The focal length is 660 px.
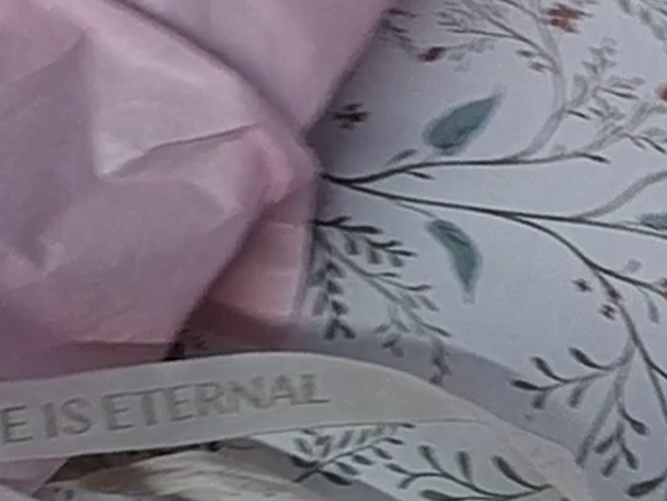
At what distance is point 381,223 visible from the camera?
207mm

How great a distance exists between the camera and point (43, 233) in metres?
0.146

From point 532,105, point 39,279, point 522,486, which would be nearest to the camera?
point 39,279

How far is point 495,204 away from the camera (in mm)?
200

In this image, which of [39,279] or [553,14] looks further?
[553,14]

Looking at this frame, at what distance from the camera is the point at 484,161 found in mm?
207

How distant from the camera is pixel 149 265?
158 mm

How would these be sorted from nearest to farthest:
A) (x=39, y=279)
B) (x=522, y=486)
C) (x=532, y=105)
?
(x=39, y=279)
(x=522, y=486)
(x=532, y=105)

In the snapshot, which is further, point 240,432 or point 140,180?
point 240,432

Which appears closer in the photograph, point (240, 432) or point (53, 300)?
point (53, 300)

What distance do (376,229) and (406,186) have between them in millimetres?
17

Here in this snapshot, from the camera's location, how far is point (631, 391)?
0.561 feet

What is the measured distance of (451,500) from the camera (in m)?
0.171

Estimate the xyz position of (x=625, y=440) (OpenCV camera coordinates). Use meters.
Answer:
(0.082, 0.051, 0.166)

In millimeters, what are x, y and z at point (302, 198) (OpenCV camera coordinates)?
(-8, -14, 180)

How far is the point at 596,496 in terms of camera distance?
0.163 metres

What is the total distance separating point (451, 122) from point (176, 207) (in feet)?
0.333

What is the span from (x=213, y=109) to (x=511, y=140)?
0.102m

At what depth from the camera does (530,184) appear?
7.88 inches

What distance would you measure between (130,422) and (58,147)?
0.240 ft

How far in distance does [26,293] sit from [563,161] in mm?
162

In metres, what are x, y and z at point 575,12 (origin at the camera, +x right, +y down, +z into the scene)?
(0.090, -0.086, 0.220)

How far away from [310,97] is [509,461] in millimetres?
111
